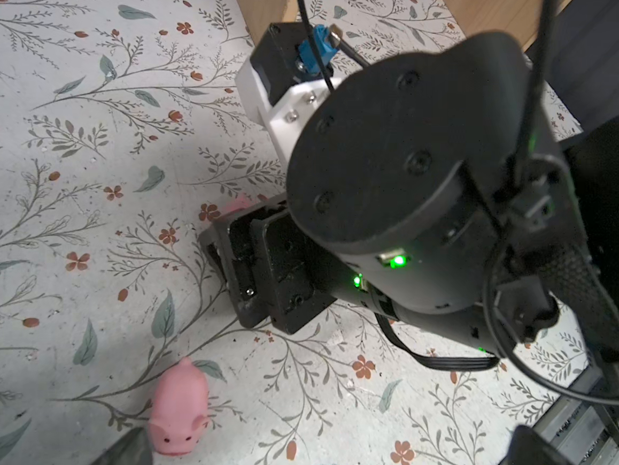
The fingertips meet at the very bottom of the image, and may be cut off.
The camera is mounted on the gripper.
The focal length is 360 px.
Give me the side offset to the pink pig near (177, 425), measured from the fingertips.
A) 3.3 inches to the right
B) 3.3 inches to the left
B
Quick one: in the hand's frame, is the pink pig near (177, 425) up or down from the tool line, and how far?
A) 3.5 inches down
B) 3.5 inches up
A
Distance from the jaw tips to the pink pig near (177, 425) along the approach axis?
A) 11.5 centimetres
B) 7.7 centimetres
B
